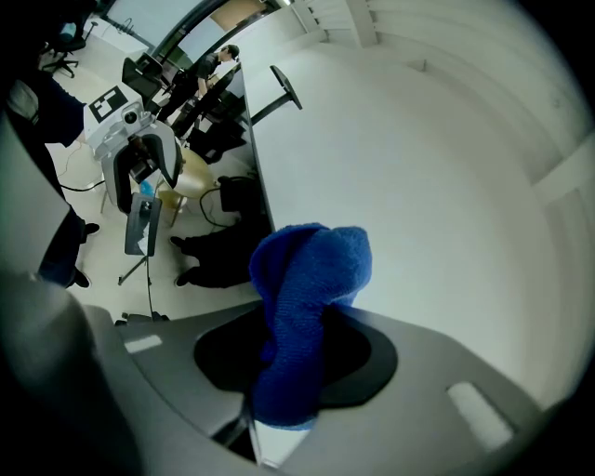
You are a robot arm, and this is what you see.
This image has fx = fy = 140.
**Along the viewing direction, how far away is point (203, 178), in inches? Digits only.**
46.6

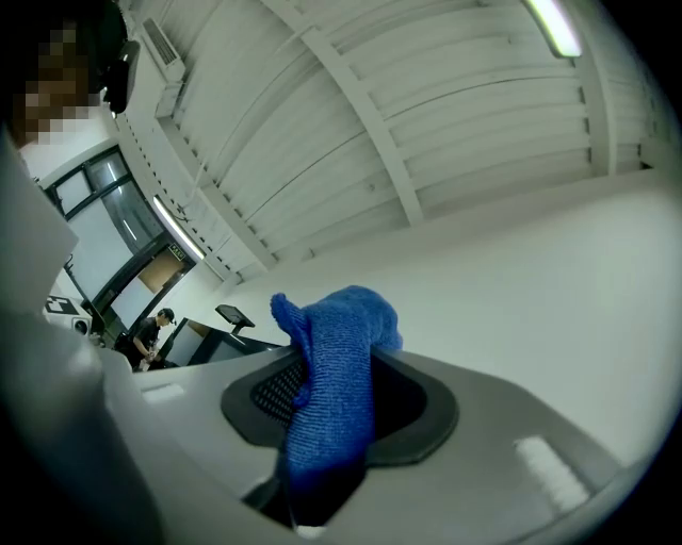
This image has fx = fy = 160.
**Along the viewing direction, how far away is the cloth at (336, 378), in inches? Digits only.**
2.9

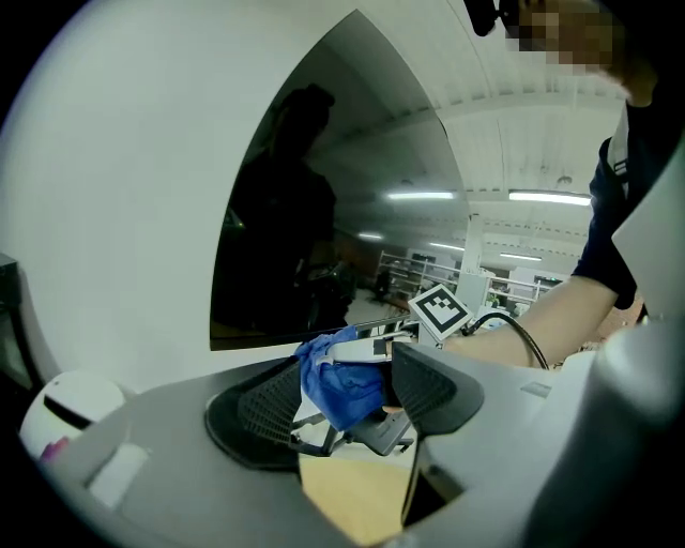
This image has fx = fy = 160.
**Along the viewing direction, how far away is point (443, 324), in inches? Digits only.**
6.9

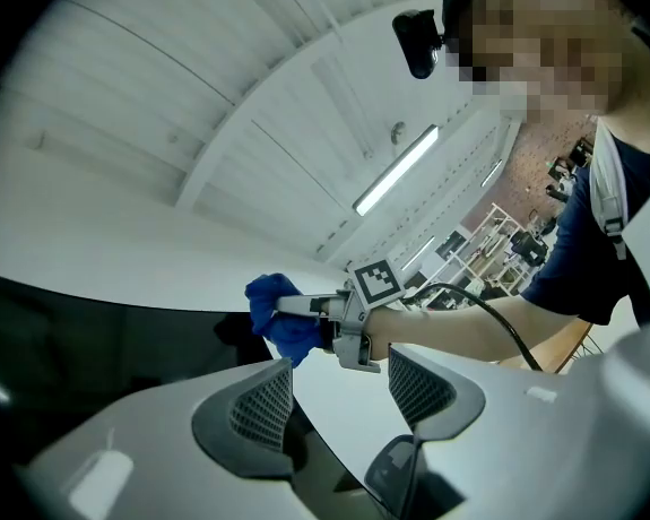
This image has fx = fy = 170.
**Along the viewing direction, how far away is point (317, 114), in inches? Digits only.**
42.2

